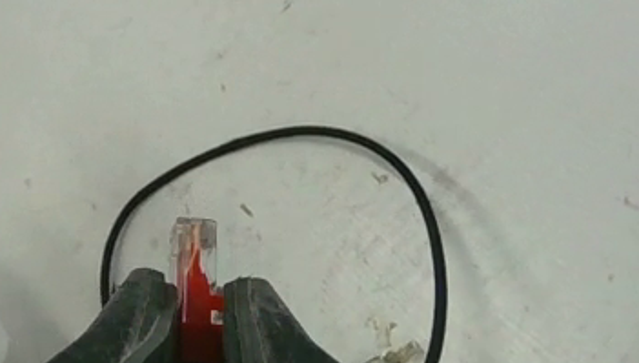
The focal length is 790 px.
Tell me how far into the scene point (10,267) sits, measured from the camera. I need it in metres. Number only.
0.582
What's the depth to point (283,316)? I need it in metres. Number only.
0.116
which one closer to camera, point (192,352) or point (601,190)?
point (192,352)
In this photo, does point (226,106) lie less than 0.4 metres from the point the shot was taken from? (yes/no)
No.
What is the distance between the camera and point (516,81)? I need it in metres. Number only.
0.501
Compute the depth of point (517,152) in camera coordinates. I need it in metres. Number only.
0.485
